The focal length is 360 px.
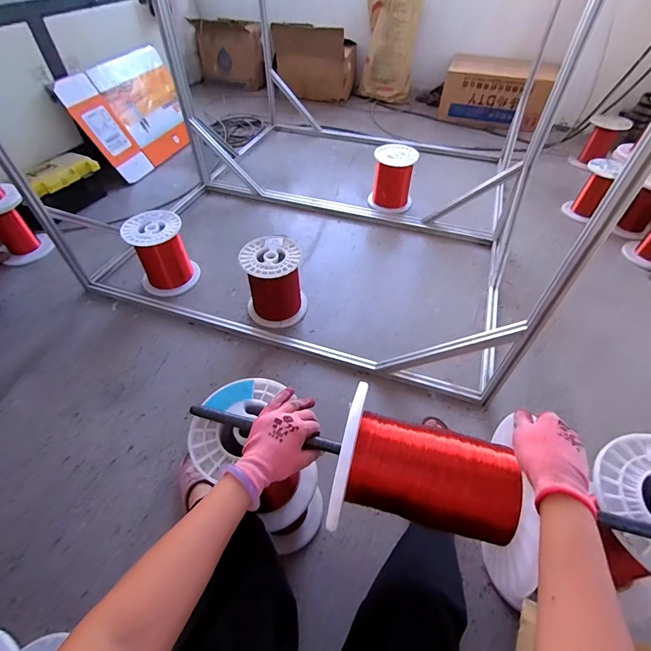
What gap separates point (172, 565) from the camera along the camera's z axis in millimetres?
355

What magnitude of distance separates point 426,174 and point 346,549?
176.3cm

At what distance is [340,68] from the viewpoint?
237.1 cm

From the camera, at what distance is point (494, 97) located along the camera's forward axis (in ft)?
7.234

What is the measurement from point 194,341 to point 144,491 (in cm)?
46.9

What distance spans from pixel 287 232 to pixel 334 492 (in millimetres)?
1315

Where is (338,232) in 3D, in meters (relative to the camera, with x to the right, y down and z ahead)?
(0.057, -0.408, 1.589)

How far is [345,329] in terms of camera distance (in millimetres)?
1255

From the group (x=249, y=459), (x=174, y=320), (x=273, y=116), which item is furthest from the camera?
(x=273, y=116)

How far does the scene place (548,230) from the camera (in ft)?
5.322

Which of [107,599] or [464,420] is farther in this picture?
[464,420]

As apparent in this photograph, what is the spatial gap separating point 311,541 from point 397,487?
48.2cm

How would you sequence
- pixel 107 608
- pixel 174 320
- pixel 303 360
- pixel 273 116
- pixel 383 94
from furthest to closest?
pixel 383 94 > pixel 273 116 > pixel 174 320 > pixel 303 360 > pixel 107 608

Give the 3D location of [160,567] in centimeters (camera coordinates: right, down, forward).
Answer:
(-15.9, 23.3, 34.8)

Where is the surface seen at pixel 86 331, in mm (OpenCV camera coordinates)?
(-804, 22, 1214)

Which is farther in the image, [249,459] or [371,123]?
[371,123]

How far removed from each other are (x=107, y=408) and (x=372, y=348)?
0.820m

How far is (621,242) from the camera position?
148.5 cm

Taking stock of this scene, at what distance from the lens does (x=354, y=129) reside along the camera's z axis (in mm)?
2229

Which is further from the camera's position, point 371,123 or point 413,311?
point 371,123

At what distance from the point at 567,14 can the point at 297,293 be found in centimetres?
165.8

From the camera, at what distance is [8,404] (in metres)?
1.028

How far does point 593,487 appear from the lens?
0.492m
